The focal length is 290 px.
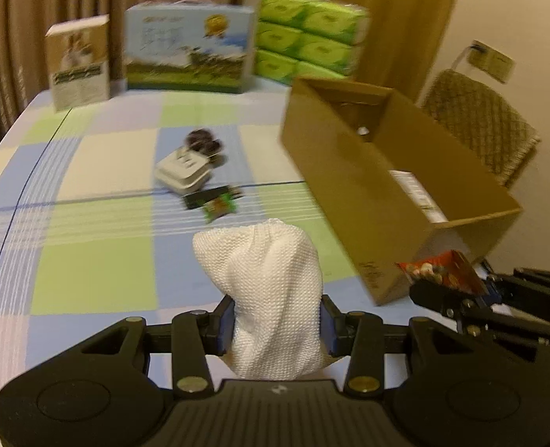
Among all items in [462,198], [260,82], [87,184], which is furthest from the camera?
[260,82]

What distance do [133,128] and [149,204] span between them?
0.205m

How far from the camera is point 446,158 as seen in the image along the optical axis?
1.312ft

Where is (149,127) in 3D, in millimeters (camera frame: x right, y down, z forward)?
(-224, -171, 470)

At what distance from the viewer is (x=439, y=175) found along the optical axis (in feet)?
1.376

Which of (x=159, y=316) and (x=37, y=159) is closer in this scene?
(x=159, y=316)

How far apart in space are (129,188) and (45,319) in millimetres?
207

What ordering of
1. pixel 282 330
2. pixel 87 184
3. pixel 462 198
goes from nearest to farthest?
pixel 282 330 < pixel 87 184 < pixel 462 198

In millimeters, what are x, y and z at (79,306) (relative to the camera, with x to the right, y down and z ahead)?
(-195, 82, 235)

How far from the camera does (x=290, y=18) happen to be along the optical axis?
0.578 meters

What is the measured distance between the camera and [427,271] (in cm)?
17.7

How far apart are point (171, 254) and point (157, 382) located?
14.2 cm

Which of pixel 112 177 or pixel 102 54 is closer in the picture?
pixel 112 177

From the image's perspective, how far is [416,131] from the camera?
17.75 inches

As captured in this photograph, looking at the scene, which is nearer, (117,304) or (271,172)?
(117,304)

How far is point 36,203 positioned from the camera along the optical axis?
0.308 m

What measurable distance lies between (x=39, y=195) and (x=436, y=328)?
1.518 ft

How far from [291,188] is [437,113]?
28.14 inches

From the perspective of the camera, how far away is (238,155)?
45.5cm

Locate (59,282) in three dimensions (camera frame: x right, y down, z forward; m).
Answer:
(-0.230, 0.061, 0.247)

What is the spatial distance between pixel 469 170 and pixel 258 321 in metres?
0.398

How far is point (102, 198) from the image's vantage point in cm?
34.1

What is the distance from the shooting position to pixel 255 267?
128mm
